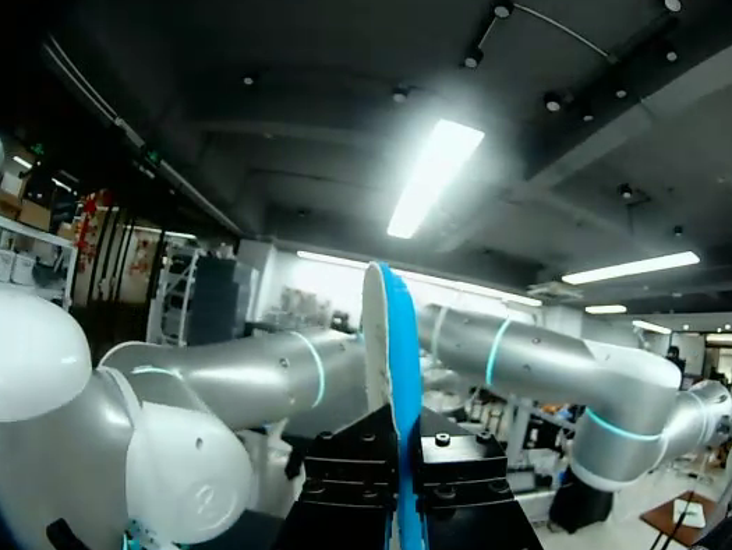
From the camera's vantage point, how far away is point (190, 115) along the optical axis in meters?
2.53

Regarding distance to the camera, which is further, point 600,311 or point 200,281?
point 600,311

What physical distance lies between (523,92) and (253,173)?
3.51 meters

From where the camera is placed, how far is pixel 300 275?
4982mm

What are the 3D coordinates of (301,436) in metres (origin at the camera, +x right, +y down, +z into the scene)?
(-0.308, 0.706, 1.158)

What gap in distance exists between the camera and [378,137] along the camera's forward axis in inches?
100.60

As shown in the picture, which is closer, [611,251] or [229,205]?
[611,251]

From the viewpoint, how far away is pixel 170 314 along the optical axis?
11.997 ft

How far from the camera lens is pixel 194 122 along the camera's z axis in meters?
2.61

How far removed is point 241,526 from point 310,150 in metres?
3.30

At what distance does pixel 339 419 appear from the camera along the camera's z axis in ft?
4.86

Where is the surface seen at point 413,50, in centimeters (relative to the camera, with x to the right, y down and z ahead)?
(26.4, -159.4, 162.3)

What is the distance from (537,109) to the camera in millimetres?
1708

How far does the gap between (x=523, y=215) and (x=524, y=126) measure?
1374 millimetres

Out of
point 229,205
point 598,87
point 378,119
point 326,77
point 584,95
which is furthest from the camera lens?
point 229,205

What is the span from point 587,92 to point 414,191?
66.18 inches

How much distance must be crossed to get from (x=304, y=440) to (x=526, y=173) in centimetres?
256.7

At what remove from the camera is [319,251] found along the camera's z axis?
4.88 meters

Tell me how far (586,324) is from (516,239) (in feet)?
8.21

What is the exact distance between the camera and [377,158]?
296.2 centimetres

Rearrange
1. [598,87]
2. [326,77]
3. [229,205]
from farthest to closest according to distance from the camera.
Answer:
[229,205] > [326,77] > [598,87]

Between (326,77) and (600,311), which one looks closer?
(326,77)

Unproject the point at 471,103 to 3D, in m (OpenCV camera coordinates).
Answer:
(0.778, -1.377, 1.943)
